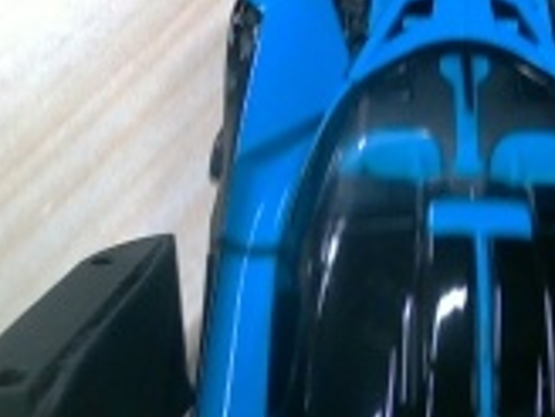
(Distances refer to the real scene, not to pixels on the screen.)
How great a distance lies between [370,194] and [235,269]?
0.016 metres

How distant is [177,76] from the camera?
0.134m

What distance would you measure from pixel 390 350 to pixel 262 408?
0.014 metres

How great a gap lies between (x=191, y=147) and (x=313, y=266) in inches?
2.29

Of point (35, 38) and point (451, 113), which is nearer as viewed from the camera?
point (451, 113)

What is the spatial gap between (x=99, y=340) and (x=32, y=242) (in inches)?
2.23

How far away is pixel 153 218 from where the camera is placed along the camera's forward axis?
0.406 feet

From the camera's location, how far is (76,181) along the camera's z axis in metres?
0.128

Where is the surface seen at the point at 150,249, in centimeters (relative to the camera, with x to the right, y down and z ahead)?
(-1.5, 0.5, 9.0)

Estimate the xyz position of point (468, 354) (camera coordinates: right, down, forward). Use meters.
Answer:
(0.018, 0.014, 0.067)

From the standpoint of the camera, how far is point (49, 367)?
0.220ft

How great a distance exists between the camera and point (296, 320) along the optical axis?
0.245 feet

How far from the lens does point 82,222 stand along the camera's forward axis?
0.125 metres

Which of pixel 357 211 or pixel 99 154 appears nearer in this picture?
pixel 357 211

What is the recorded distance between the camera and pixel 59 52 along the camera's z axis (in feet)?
0.455

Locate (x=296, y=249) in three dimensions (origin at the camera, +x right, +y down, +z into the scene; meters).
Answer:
(0.002, 0.004, 0.077)

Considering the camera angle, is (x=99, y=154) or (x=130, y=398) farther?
(x=99, y=154)

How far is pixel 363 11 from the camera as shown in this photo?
0.087 metres

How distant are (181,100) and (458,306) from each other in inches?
3.03

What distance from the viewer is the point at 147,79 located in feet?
0.441

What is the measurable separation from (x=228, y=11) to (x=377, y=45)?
0.062 meters
